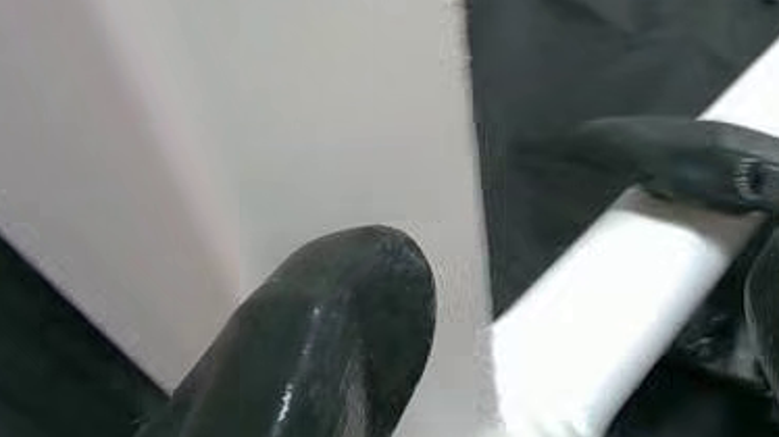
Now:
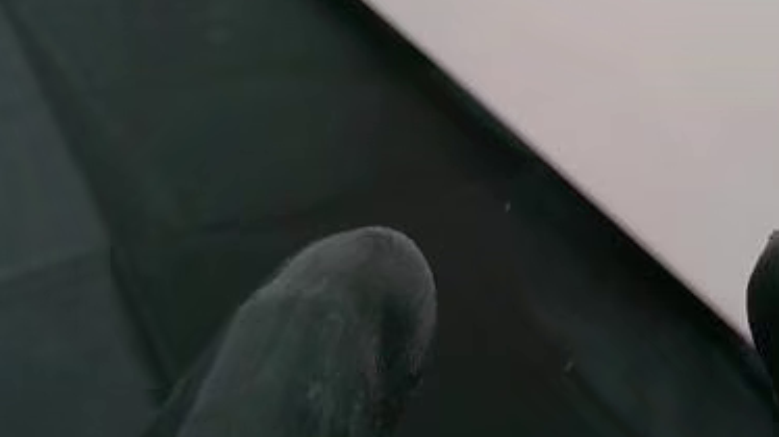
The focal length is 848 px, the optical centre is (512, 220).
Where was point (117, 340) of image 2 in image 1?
out of view
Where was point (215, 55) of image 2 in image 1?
out of view
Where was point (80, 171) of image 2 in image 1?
out of view
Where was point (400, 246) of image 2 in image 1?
on the gripper
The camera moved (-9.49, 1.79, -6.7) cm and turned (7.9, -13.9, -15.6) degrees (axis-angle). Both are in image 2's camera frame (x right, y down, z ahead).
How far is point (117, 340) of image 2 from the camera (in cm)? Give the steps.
In image 1: out of view, so can't triangulate
Depth by eye ≈ 26.9 cm
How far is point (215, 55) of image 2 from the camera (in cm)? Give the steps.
In image 1: out of view, so can't triangulate
Depth by eye ≈ 42.2 cm
